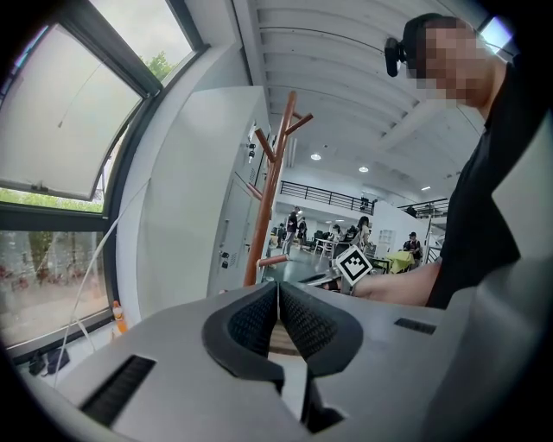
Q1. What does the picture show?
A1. A wide-angle gripper view of a large, bright indoor space, with a person close by on the right and others in the background.

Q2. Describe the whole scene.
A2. A gripper with dark textured fingers is in the foreground of a bright, white-walled room, with windows on the left and a wooden stand near the middle. A person in a dark top and cap is close by on the right. Several people and some tables are in the background, below a railed upper level.

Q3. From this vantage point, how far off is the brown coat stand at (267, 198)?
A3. 35.2 centimetres

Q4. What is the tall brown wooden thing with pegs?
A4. A coat stand

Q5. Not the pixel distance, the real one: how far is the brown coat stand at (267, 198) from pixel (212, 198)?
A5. 21.7 centimetres

